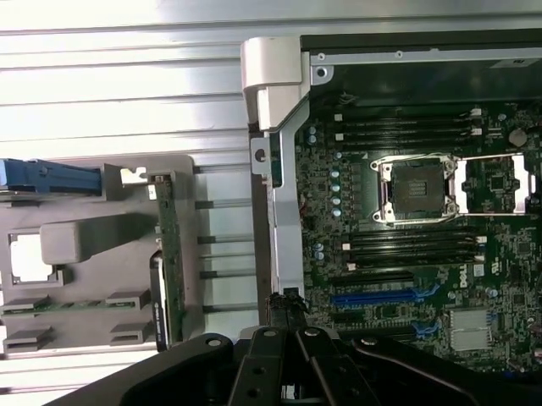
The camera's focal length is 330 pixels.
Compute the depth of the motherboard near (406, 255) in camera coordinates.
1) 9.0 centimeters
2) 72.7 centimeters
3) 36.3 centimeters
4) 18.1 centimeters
3)
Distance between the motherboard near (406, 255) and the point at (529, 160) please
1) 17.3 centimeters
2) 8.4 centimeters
1)
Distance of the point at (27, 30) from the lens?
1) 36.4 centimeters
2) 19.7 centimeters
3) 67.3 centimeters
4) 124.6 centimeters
1)
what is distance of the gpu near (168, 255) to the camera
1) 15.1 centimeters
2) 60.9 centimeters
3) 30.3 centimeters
3)
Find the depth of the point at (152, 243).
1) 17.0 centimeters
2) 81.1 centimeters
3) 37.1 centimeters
3)
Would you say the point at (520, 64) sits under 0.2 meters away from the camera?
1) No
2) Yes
1)
